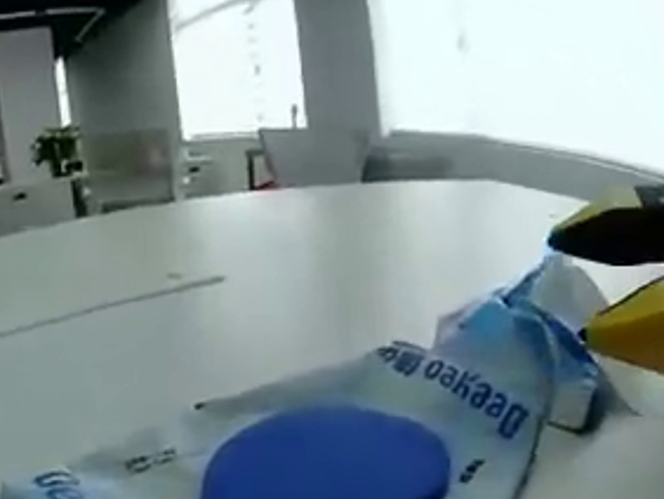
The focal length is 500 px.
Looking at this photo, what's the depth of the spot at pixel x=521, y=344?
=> 10.0 in
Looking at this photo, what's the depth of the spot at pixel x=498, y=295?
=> 11.0 in
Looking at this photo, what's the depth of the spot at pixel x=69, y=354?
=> 11.8 in
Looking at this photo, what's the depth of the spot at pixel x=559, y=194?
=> 87.3 in
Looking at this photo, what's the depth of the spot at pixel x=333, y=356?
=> 12.1 in
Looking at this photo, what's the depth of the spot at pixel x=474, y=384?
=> 9.1 in
